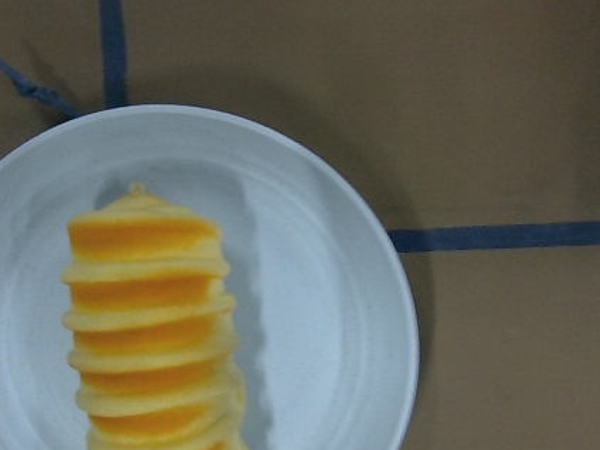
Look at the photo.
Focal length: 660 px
<question>How far away from the viewer does the surface at 452,77 sit?</question>
<answer>27.6 cm</answer>
<question>Can you measure the surface at 205,5 to the surface at 452,77?</question>
<answer>10.3 cm</answer>
<question>Find the depth of the surface at 592,166.</question>
<answer>28.0 cm</answer>
<question>Is the surface at 189,232 less than 10 cm away from where the picture was taken? (yes/no)</question>
<answer>No</answer>
<question>In terms of distance to the camera, which is greater: the surface at 493,207 or the surface at 107,272?</question>
<answer>The surface at 493,207</answer>
<question>What's the camera depth reading for the surface at 205,5?</question>
<answer>27.1 cm</answer>
<question>What depth does the camera see the surface at 286,17 at?</question>
<answer>27.2 cm</answer>
